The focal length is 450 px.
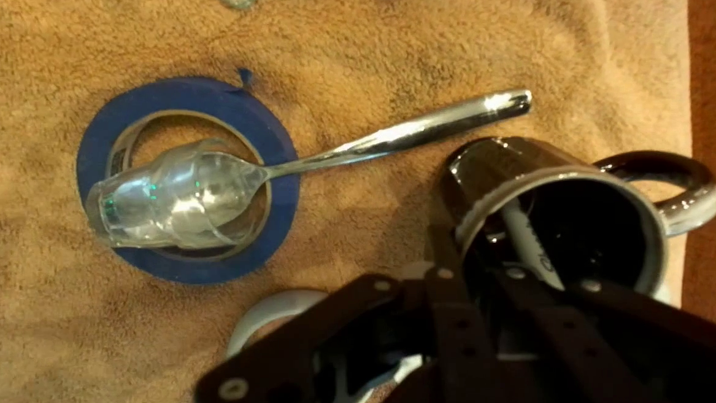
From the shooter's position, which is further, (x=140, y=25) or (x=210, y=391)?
(x=140, y=25)

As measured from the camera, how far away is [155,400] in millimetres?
306

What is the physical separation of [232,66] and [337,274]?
5.18 inches

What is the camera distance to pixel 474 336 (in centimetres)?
9.2

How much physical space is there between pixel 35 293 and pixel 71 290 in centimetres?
2.1

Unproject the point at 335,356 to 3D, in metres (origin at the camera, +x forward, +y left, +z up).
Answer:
(0.099, 0.005, -0.034)

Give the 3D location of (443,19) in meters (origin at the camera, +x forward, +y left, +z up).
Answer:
(0.224, -0.042, 0.090)

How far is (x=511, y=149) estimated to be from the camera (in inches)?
7.22

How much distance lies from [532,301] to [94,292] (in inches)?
10.39

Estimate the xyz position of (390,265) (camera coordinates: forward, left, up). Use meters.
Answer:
(0.275, -0.020, -0.039)

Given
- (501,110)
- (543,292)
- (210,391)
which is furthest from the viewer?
(501,110)

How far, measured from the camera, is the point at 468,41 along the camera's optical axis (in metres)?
0.23

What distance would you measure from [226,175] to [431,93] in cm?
11.3

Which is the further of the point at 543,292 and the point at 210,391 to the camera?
the point at 543,292

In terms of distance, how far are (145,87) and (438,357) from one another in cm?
19.0

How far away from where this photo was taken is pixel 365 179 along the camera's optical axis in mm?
255

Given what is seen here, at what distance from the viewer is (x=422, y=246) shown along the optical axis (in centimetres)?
27.1

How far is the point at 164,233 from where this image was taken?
0.679 ft

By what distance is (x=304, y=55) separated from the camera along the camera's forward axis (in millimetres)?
229

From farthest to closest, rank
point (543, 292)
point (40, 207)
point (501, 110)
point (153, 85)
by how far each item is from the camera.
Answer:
point (40, 207) > point (501, 110) > point (153, 85) > point (543, 292)

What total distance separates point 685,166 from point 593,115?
0.304 ft

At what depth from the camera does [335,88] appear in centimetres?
23.7

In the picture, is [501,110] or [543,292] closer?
[543,292]
